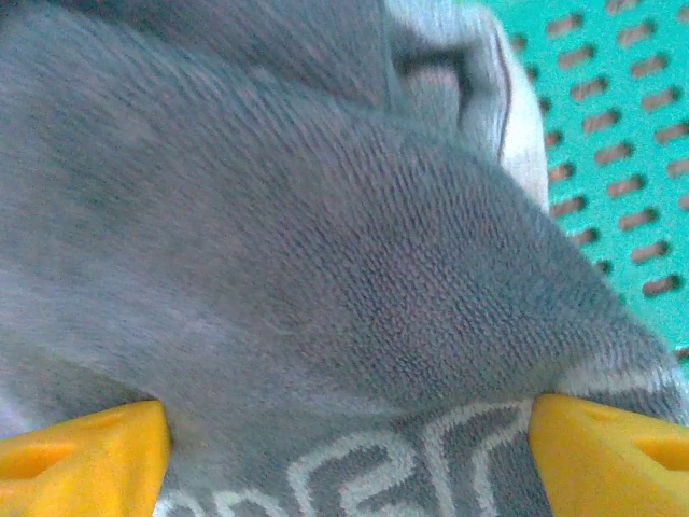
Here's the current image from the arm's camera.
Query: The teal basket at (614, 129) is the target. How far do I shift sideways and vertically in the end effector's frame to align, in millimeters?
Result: right: 70 mm, up: 56 mm
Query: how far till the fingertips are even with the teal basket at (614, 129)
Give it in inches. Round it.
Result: 2 in
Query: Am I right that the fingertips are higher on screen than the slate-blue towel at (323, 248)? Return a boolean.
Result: false
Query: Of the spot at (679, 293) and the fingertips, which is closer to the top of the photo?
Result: the spot at (679, 293)
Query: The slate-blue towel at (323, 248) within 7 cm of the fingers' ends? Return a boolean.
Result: true
